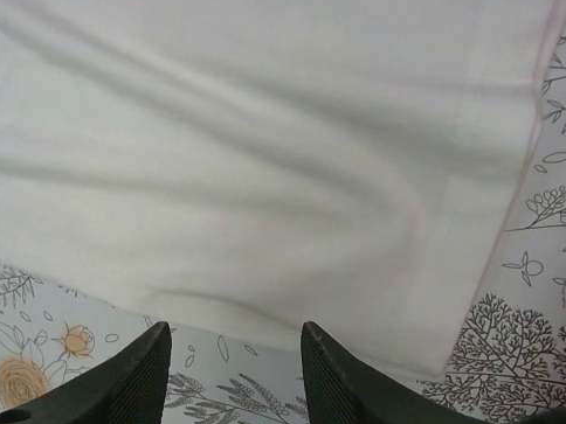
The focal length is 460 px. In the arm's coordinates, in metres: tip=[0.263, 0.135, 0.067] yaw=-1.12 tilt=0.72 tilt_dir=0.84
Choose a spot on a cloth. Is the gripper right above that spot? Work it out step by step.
Cloth: pixel (244, 162)
Spot straight below the gripper: (276, 290)
Error right in the image ≈ -0.014 m
Error up in the image ≈ 0.054 m
Image right, in the arm's axes = (cos(yaw), sin(yaw)) = (cos(-1.12), sin(-1.12)) = (0.436, -0.900)
Image up, in the arm's axes = (-sin(yaw), cos(yaw)) = (0.900, 0.436)
Move = error right · image right + error up · image up = -0.014 · (0.436, -0.900) + 0.054 · (0.900, 0.436) = (0.042, 0.036) m
New position = tip + move = (0.263, 0.135) + (0.042, 0.036) = (0.305, 0.171) m
Length of the move = √(0.042² + 0.036²) = 0.055 m
Lined up (within 0.02 m)? 0.055 ≥ 0.02, so no
